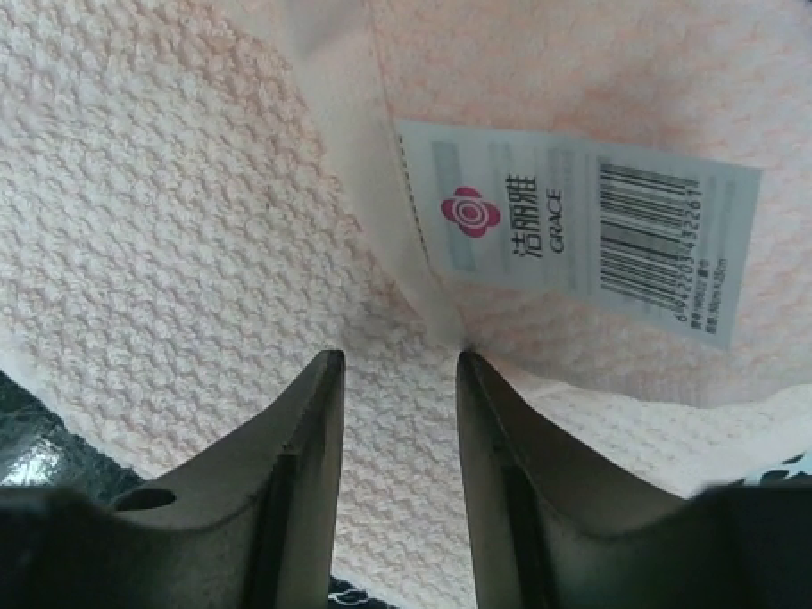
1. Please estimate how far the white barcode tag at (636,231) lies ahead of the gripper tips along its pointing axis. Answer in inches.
0.9
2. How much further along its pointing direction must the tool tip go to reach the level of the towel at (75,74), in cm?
3.1
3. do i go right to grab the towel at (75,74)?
No
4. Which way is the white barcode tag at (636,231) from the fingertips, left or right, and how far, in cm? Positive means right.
5.0
